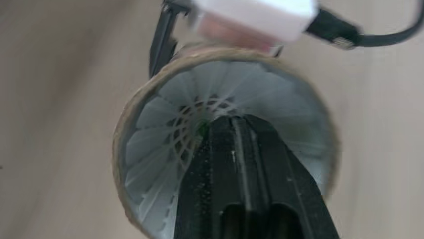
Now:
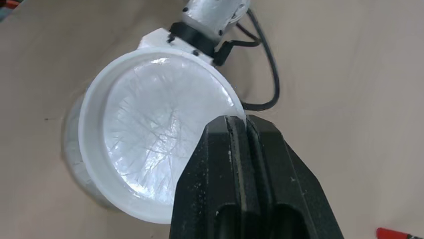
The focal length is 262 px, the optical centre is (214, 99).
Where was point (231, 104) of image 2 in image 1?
moved
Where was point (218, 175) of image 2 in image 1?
on the gripper
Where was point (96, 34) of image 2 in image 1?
[65, 35]
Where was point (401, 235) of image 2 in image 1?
out of view
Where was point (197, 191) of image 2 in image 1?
on the gripper
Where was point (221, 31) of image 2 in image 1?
moved
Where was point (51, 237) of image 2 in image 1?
out of view
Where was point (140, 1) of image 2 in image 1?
out of view
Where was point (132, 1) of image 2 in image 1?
out of view
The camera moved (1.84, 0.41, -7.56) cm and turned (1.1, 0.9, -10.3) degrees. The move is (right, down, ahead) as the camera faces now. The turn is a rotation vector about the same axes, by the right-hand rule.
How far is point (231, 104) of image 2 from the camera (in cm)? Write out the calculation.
In image 1: it moved, so can't triangulate
Estimated depth ~ 10.5 cm
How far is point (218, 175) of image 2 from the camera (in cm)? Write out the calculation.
In image 1: it moves with the camera, so can't triangulate
Estimated depth ~ 6.2 cm
